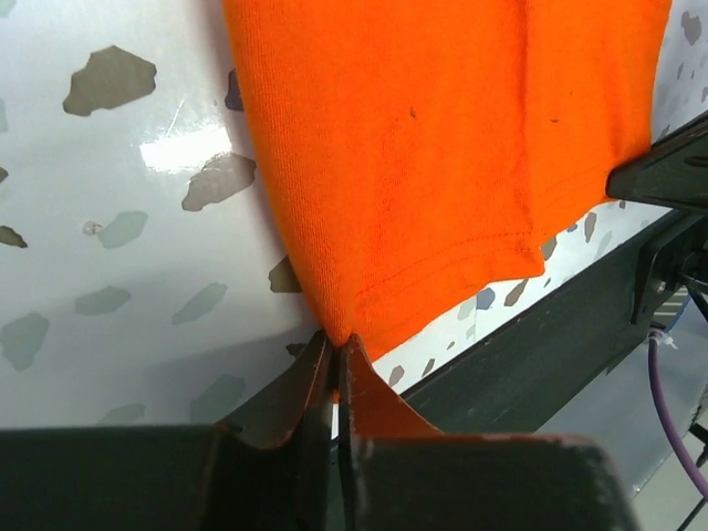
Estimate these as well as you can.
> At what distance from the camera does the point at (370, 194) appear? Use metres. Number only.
0.133
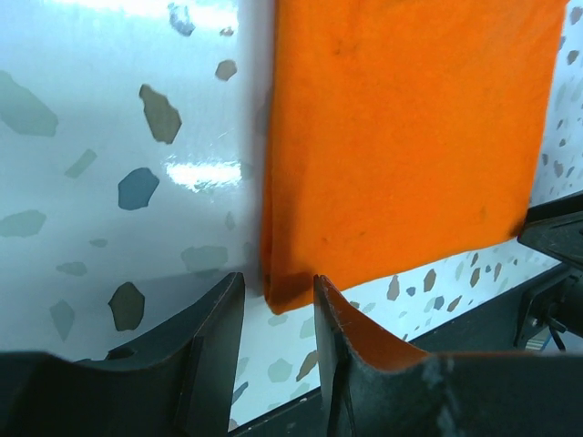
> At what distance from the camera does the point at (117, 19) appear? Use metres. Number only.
0.101
